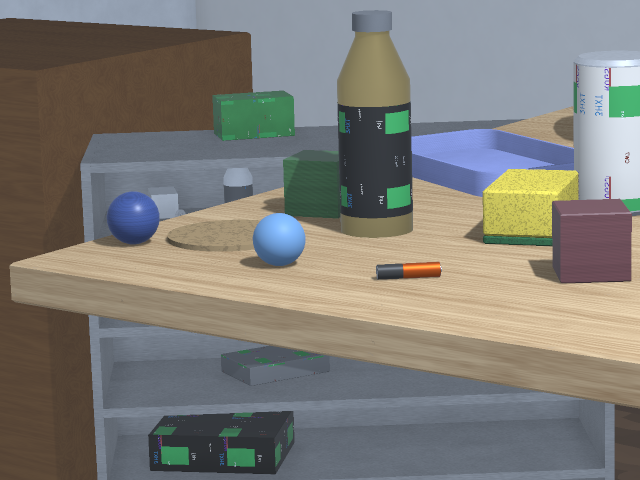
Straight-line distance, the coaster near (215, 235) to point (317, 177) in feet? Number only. 0.4
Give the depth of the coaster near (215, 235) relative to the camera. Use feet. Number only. 5.3
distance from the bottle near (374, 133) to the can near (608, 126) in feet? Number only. 0.6
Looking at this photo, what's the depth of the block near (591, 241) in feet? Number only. 4.7
